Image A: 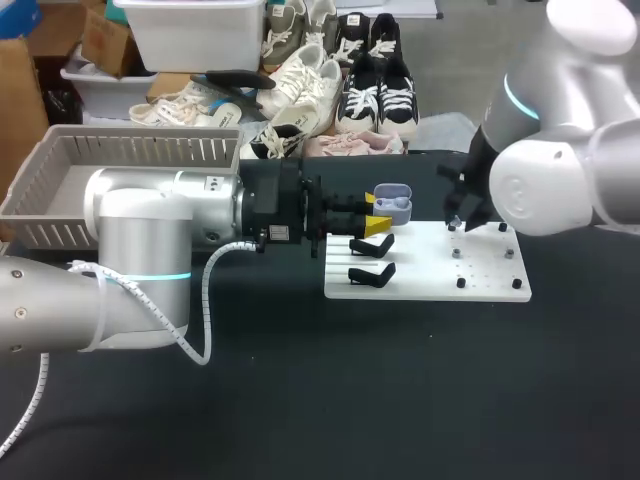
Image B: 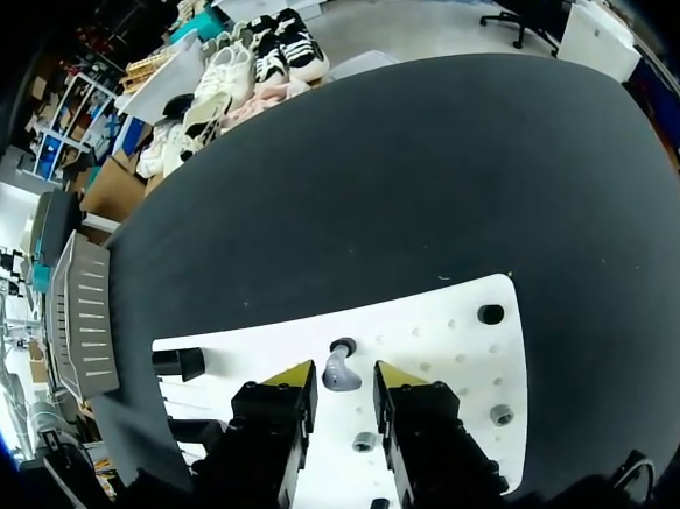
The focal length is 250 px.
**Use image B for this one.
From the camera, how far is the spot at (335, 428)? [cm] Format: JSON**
{"result_cm": 12.1}

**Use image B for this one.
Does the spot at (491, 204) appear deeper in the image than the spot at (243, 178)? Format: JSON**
{"result": false}

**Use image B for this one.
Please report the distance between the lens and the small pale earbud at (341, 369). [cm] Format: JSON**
{"result_cm": 9.5}

